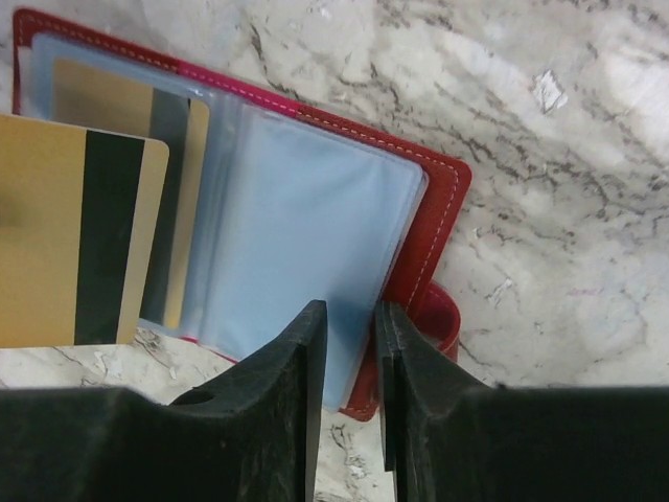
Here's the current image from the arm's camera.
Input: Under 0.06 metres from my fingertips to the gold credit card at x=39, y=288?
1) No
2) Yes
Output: 1
